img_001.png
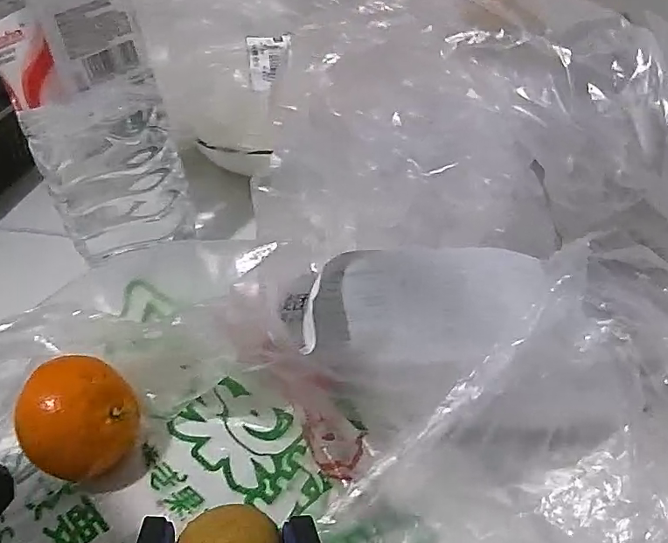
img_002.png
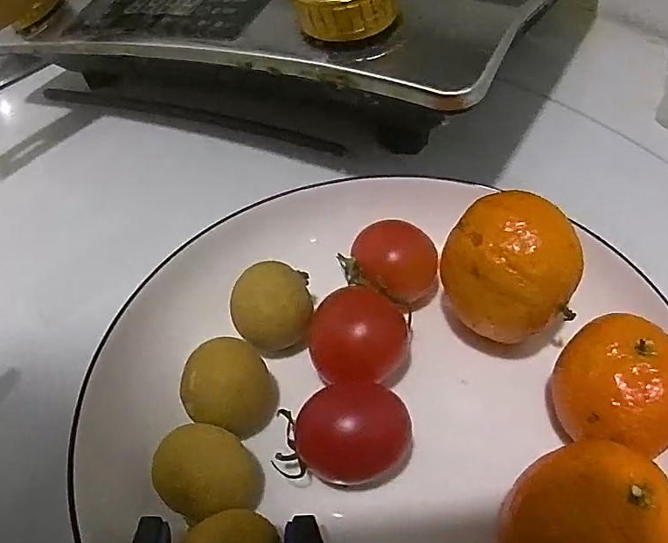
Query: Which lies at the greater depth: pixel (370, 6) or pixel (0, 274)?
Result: pixel (0, 274)
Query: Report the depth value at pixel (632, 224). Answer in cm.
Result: 22.2 centimetres
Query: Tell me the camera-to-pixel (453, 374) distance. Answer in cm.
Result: 15.8 centimetres
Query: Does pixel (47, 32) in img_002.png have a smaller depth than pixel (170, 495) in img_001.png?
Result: no
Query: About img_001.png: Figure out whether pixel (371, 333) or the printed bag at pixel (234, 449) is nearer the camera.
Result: pixel (371, 333)
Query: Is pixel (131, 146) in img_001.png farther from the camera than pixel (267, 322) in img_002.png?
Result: yes
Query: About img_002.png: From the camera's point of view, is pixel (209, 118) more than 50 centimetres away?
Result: no
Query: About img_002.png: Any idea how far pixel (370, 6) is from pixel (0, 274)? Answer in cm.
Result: 19.2 centimetres
